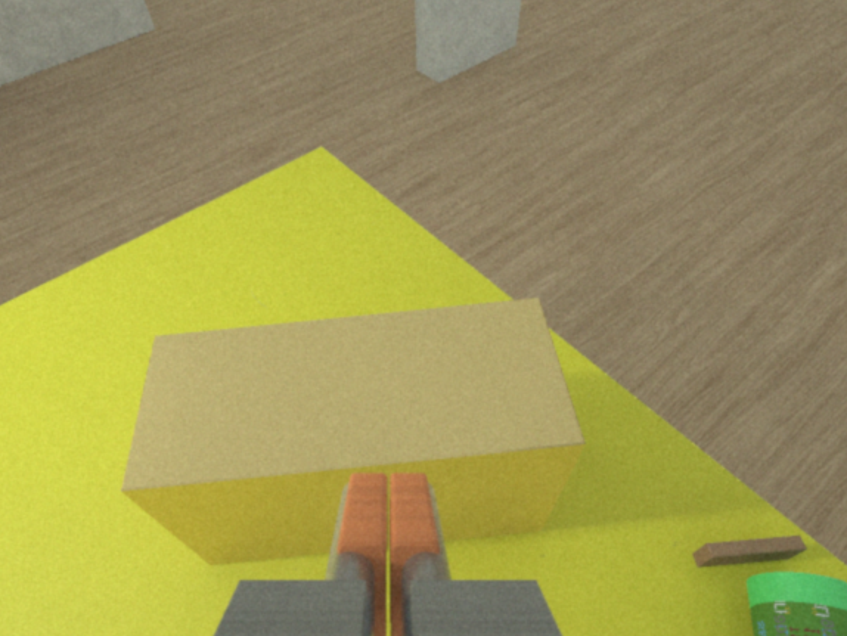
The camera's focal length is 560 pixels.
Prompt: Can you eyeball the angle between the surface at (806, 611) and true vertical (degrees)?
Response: 64 deg.

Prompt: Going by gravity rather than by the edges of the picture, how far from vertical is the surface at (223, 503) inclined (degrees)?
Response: 0 deg.

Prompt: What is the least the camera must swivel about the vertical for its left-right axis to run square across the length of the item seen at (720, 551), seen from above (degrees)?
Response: 85 deg.

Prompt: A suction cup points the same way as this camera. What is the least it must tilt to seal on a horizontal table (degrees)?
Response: 38 deg.

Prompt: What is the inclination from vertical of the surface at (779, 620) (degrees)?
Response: 35 deg.

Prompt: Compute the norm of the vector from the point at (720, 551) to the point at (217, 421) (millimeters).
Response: 299 millimeters.

